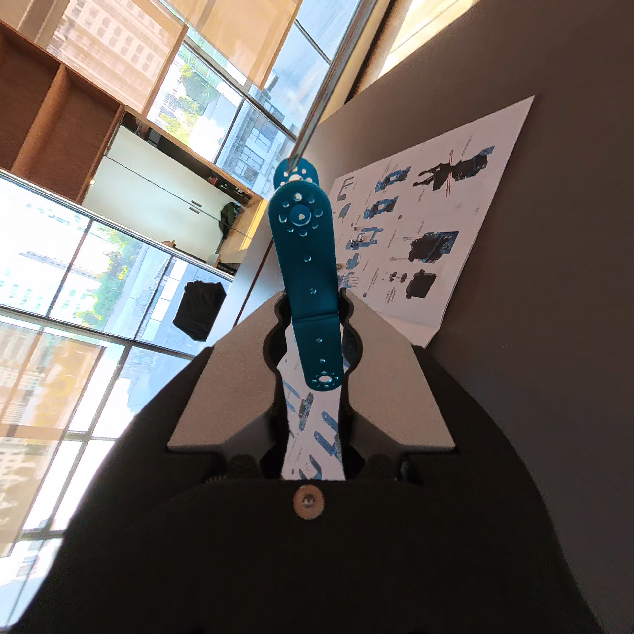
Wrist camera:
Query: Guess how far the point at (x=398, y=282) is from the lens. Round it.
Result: Around 26 centimeters.
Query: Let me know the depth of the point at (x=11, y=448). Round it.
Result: Around 277 centimeters.
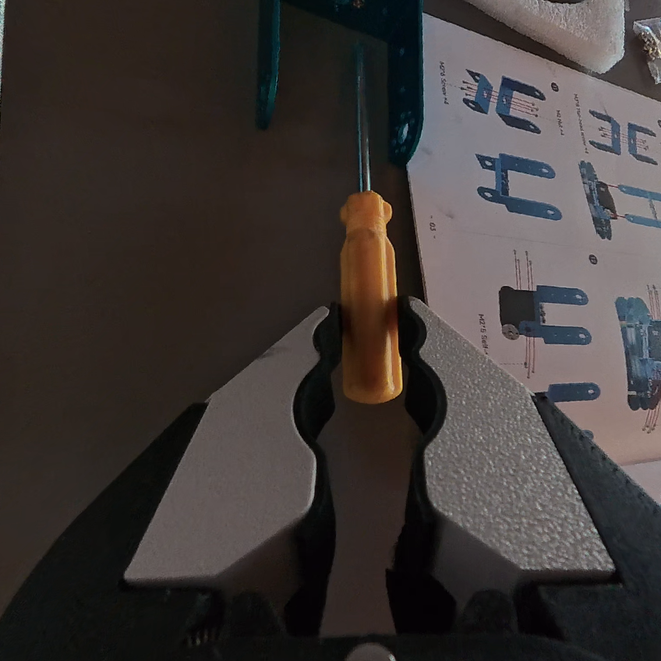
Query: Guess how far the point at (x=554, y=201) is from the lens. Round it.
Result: Around 21 centimeters.
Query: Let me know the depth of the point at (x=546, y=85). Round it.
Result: Around 23 centimeters.
